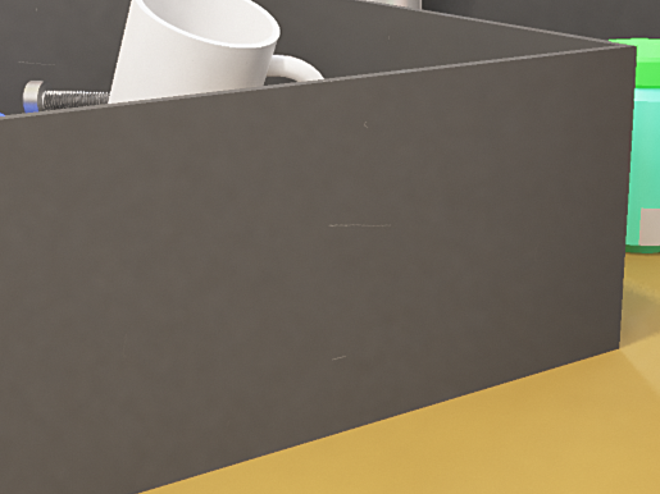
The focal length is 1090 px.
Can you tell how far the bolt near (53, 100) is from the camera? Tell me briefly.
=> 63.2cm from the camera.
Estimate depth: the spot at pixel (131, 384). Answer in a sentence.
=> It's about 32.6cm away.
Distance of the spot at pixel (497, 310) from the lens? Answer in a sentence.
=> I'd estimate 38.9cm.
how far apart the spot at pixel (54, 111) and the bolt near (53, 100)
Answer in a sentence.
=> It's about 35.1cm.
